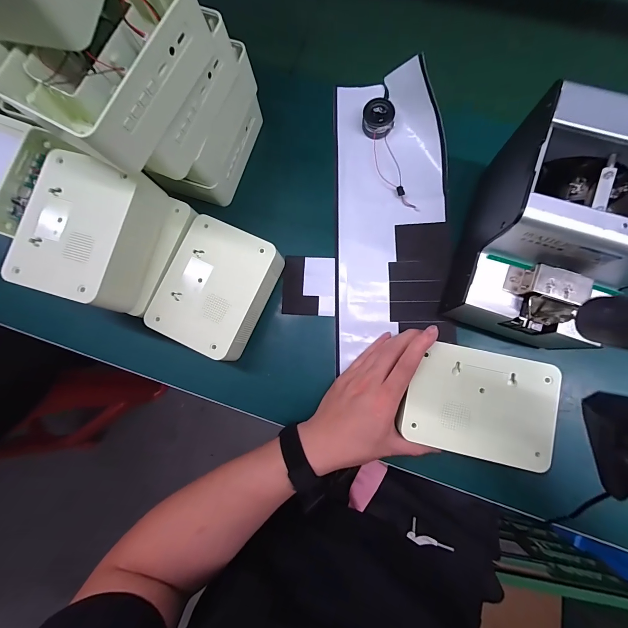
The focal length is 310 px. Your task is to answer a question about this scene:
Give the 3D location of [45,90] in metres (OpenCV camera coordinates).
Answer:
(-0.211, -0.175, 0.243)

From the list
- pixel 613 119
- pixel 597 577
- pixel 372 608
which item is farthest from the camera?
pixel 597 577

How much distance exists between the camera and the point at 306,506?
1.106 feet

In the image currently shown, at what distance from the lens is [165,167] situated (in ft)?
0.953

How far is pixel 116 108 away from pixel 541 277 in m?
0.358

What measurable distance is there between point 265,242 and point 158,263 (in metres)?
0.120

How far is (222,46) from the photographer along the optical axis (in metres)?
0.284

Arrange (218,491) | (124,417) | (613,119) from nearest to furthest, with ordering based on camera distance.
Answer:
(613,119) < (218,491) < (124,417)

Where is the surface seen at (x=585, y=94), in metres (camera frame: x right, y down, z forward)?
(0.209, -0.169, 0.239)

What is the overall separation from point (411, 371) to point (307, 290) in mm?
157

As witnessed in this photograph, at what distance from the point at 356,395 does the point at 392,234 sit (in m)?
0.202

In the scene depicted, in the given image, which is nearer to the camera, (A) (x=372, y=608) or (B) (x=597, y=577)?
(A) (x=372, y=608)

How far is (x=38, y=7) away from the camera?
0.647 feet

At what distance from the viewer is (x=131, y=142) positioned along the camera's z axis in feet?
0.783

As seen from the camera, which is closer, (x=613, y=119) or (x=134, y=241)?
(x=613, y=119)

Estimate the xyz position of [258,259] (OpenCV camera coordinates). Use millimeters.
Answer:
(-60, -59, 337)

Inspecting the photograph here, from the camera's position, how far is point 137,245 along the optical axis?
0.319 metres

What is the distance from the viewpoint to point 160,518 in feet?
1.003

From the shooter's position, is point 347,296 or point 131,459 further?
point 131,459

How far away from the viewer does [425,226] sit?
382mm

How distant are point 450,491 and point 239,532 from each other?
0.282 meters

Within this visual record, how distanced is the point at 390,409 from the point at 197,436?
3.390ft

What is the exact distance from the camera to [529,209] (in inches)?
9.22
